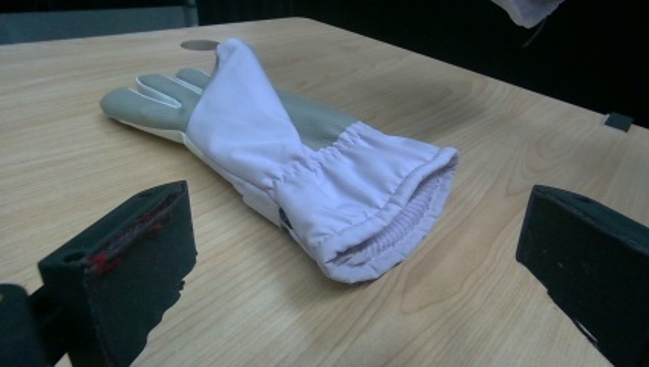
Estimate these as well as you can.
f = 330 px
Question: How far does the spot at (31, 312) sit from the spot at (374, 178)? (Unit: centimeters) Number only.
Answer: 14

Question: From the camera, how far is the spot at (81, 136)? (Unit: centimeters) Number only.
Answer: 23

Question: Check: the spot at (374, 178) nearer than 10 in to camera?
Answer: yep

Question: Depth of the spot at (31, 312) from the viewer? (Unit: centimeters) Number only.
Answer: 5

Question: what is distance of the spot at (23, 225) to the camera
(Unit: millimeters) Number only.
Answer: 162

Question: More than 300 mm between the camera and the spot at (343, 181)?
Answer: nope

